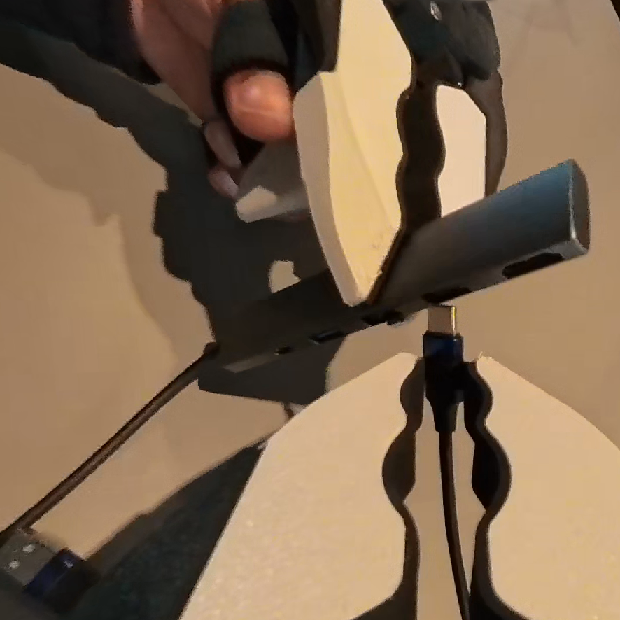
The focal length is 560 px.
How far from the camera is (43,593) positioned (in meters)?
0.177

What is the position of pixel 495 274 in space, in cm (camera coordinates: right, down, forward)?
(4.2, -0.7, 12.0)

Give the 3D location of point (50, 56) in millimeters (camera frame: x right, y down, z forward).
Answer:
(-98, -100, 287)

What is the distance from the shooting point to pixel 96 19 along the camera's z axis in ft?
0.755

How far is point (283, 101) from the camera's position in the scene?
0.554 ft

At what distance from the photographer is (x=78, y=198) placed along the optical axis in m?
0.256

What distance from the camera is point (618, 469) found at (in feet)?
0.265

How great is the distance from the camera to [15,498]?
0.625 ft

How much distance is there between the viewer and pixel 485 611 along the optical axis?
63 mm

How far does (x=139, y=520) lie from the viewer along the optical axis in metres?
0.194

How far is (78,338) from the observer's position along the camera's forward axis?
0.224 metres
